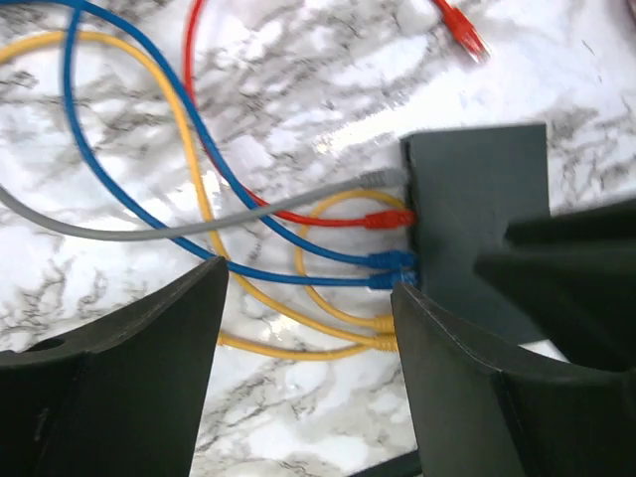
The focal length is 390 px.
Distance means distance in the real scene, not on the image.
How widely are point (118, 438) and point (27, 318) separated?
24.8 cm

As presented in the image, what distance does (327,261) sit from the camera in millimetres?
287

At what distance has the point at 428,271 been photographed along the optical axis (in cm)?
26.6

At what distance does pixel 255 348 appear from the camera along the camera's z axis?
0.928 feet

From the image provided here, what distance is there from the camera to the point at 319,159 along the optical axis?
0.913ft

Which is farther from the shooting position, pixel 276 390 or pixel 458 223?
pixel 276 390

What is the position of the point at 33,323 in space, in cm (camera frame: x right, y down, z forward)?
(-20.1, 5.6, 26.9)

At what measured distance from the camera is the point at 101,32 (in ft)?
0.833

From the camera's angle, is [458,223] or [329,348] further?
[329,348]

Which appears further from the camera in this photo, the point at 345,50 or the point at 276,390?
the point at 276,390

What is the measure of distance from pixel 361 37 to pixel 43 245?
26.4 centimetres

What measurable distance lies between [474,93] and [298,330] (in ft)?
0.716

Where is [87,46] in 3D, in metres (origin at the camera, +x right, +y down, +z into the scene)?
(-0.154, -0.130, 0.254)

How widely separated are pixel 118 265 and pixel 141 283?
2.0 centimetres

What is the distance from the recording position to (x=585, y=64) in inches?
11.49

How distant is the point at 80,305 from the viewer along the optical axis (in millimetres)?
272

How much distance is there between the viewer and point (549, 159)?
29.7cm
